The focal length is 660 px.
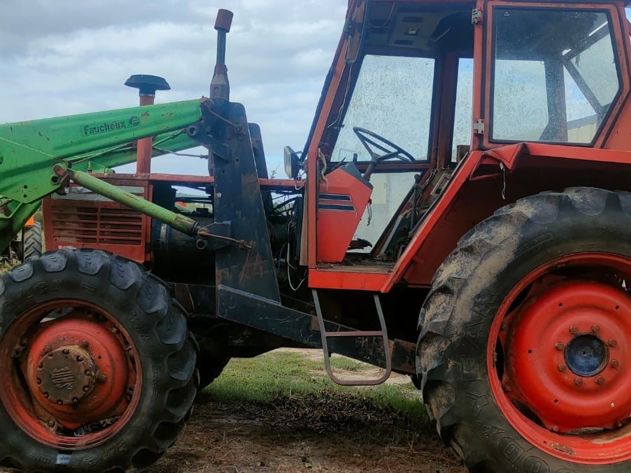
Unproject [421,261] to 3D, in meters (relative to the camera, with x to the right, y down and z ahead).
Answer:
(0.56, 0.13, 3.50)

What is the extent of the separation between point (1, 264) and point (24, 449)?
1016 cm

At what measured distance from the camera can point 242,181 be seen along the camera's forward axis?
3.71m

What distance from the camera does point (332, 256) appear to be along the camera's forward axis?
3650mm

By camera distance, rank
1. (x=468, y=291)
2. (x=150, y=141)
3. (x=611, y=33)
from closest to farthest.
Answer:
1. (x=468, y=291)
2. (x=611, y=33)
3. (x=150, y=141)

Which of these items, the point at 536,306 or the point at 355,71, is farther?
the point at 355,71

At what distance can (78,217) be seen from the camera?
3.96 metres

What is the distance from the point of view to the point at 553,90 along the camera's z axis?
3.63m

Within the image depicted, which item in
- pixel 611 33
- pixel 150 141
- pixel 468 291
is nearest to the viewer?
pixel 468 291

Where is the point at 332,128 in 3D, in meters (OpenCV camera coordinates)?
(0.10, -0.64, 3.92)

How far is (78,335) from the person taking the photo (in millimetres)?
3304

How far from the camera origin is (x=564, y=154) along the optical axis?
9.95 ft

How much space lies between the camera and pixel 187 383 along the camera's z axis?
324cm

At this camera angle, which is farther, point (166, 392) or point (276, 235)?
point (276, 235)

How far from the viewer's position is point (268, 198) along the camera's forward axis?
423cm

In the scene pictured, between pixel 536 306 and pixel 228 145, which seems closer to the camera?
pixel 536 306

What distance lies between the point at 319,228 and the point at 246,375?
2746 mm

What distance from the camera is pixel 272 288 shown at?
366 centimetres

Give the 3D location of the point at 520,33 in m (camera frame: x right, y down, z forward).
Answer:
(1.06, -1.06, 3.47)

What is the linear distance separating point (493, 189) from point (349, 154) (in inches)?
39.8

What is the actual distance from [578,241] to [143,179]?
2457 millimetres

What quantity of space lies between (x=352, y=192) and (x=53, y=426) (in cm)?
198

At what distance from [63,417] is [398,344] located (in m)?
1.75
